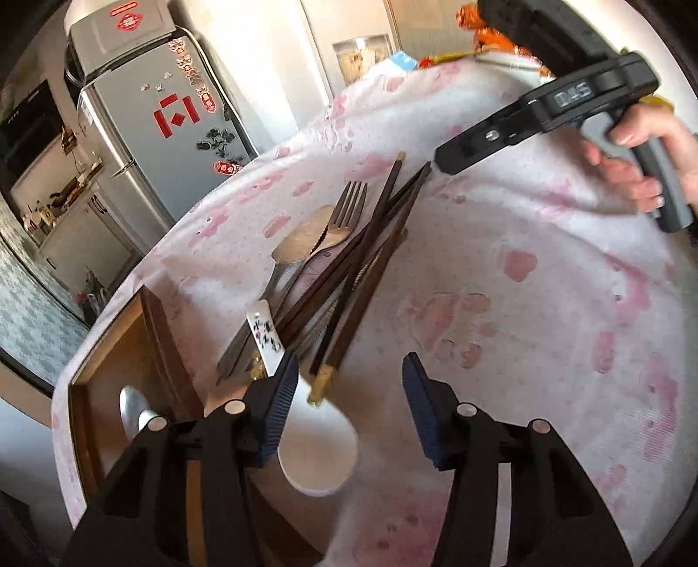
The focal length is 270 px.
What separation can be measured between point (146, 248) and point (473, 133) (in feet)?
4.354

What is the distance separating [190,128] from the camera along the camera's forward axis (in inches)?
24.04

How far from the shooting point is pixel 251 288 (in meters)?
0.205

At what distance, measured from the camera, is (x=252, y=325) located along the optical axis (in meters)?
0.167

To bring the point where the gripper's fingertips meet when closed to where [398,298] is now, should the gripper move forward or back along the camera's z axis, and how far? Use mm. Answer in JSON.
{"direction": "forward", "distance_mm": 36}

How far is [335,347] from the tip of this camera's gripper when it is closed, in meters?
0.025

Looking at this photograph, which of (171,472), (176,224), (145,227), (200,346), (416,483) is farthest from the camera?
(145,227)

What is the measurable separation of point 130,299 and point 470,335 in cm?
30.1

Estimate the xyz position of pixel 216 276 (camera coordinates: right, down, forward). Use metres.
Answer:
(-0.120, -0.011, 0.227)

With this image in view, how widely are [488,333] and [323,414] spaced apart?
10.0 cm

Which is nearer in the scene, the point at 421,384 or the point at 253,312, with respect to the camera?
the point at 421,384

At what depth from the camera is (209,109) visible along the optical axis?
63.0 centimetres

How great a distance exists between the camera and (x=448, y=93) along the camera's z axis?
0.205 meters

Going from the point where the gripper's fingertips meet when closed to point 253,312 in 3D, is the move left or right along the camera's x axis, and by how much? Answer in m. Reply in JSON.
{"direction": "left", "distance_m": 0.063}

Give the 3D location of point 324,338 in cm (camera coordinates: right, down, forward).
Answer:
(-1.3, 3.0, 16.0)

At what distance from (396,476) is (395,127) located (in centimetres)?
31.8

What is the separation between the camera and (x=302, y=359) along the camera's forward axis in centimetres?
15.8

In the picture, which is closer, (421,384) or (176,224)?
(421,384)

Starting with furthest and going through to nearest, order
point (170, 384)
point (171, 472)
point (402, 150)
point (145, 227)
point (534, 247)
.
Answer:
1. point (145, 227)
2. point (402, 150)
3. point (534, 247)
4. point (170, 384)
5. point (171, 472)

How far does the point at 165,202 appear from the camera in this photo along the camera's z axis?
641 mm

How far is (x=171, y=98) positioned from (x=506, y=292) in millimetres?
907

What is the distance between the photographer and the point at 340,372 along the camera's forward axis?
0.482 ft

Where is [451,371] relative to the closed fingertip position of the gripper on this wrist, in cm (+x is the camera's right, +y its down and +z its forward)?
(5.6, 0.9, 0.0)

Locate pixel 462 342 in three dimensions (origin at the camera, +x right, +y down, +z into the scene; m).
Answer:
(0.065, 0.030, 0.139)

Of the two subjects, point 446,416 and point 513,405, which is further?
point 513,405

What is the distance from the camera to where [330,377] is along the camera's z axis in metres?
0.132

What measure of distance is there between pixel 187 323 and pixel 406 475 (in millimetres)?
203
